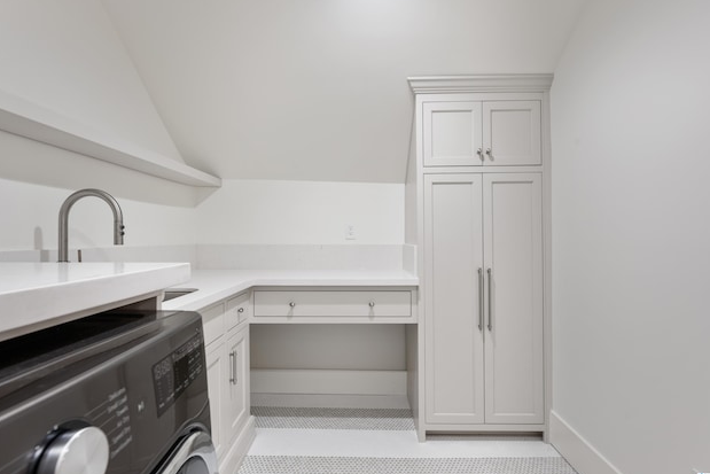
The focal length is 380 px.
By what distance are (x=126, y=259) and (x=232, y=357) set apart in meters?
0.75

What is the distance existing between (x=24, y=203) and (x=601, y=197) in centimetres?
229

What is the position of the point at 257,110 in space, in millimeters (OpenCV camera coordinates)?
(-585, -757, 2279)

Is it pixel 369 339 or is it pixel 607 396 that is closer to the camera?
pixel 607 396

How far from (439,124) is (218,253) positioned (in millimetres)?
1723

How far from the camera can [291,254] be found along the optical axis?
2.67 m

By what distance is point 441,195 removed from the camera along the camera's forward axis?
2067mm

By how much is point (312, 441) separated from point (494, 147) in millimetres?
1904

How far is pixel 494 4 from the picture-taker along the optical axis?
6.08 feet

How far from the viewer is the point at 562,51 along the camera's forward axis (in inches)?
76.6

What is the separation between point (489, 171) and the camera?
2049mm

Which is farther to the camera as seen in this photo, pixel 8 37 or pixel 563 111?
pixel 563 111

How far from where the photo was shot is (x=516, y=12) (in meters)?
1.87

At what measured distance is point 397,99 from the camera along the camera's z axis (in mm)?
2210

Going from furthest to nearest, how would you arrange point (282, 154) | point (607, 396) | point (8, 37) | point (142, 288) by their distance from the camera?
point (282, 154) > point (607, 396) > point (8, 37) > point (142, 288)

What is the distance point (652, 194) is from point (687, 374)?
2.03 feet

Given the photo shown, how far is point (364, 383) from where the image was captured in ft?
8.47

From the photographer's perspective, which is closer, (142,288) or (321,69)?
(142,288)

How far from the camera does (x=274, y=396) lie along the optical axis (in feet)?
8.48

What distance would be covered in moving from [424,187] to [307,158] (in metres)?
0.87

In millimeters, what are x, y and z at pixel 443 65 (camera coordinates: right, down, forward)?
(478, -924, 2044)

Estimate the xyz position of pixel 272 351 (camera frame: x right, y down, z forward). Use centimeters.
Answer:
(-58, 81, 266)

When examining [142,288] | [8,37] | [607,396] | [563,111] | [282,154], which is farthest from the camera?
[282,154]
